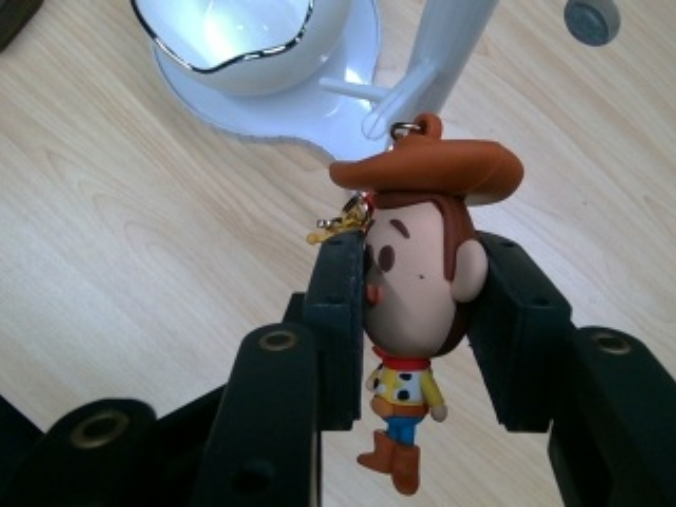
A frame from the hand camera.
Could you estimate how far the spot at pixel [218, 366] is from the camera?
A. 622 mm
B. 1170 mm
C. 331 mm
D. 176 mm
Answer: C
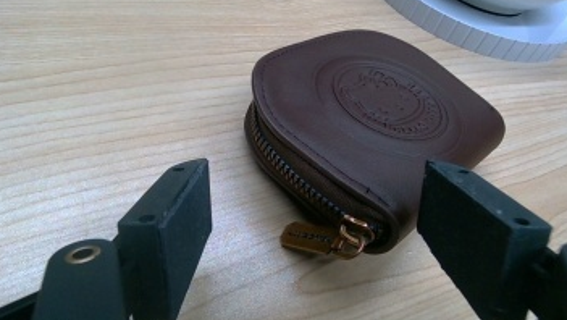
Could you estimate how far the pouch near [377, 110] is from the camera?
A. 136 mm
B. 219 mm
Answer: A
